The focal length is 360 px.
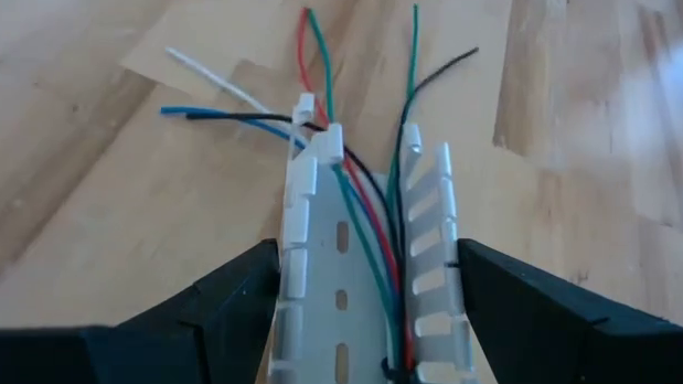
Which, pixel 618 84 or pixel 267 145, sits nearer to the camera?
pixel 267 145

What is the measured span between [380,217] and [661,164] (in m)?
0.215

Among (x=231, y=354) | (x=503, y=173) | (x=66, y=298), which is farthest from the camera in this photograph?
(x=503, y=173)

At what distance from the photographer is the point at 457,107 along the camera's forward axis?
20.8cm

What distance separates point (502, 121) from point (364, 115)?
0.088 m

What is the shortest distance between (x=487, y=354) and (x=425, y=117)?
137mm

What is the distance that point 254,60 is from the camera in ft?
0.601

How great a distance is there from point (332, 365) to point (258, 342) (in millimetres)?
51

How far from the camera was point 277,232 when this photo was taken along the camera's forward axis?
149mm

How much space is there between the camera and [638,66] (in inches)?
10.96

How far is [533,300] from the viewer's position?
0.071 m

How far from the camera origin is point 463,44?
0.234 m

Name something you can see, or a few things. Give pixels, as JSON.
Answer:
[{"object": "cables", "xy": [364, 204]}]

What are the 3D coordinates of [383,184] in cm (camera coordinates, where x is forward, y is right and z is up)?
(16.5, 1.9, 0.3)

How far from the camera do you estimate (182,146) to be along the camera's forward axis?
0.154 metres

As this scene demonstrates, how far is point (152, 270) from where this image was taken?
0.428ft

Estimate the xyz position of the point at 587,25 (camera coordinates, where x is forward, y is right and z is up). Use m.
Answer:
(0.285, 0.197, 0.133)

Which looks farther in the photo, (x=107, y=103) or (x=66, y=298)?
(x=107, y=103)
